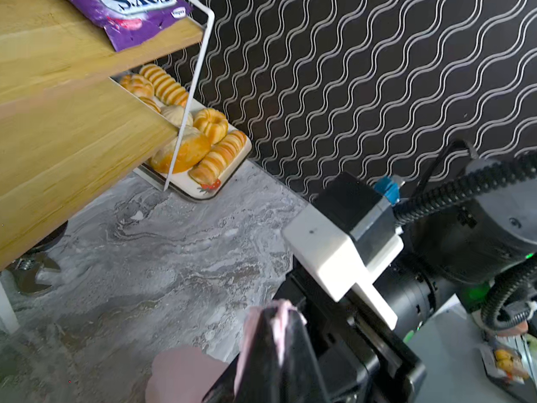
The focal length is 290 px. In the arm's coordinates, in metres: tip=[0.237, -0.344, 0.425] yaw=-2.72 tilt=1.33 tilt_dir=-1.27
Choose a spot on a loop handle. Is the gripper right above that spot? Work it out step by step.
Loop handle: at (281, 310)
Going straight down, the gripper lands: below the image
Offset right in the image: about -0.004 m
Offset up in the image: about 0.001 m
Image right, in the arm's axes = (cos(yaw), sin(yaw)) = (cos(-2.72), sin(-2.72)) = (-0.912, -0.409)
Image up, in the arm's axes = (-sin(yaw), cos(yaw)) = (0.409, -0.912)
Move = offset right * image right + offset up * image up = -0.004 * (-0.912, -0.409) + 0.001 * (0.409, -0.912) = (0.004, 0.001) m
Target = tip + move = (0.237, -0.344) + (0.004, 0.001) = (0.241, -0.343) m
Length of the move = sqrt(0.004^2 + 0.001^2) = 0.004 m
Lined up (within 0.02 m)? 0.004 < 0.02, so yes
